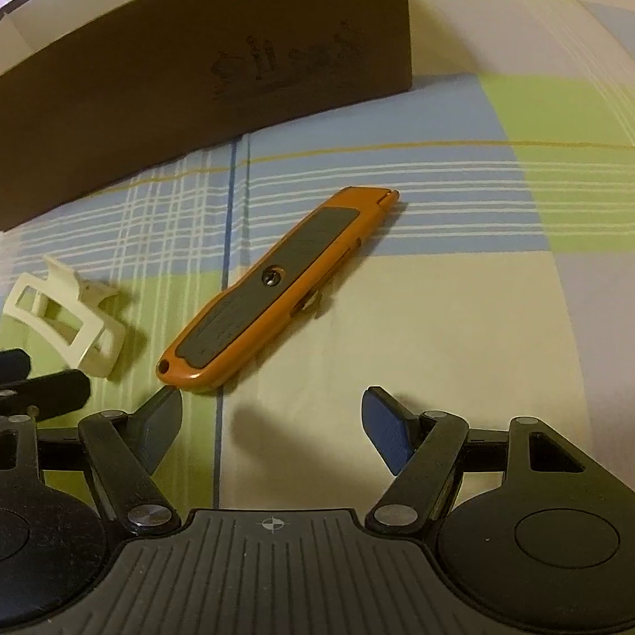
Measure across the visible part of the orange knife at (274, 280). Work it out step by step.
Actual size ≈ 3.1 cm
Endpoints: (257, 262), (301, 309)
Size in the image = sqrt((301 - 257)^2 + (309 - 262)^2) = 64 px
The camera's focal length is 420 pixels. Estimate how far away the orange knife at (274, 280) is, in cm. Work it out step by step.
Distance from the camera = focal length * actual size / size in the image = 420 * 3.1 / 64 = 20.3 cm
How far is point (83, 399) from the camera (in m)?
0.175
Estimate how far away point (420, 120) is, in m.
0.235
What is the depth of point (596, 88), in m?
0.211
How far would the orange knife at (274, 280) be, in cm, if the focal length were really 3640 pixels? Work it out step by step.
Distance from the camera = focal length * actual size / size in the image = 3640 * 3.1 / 64 = 176.3 cm
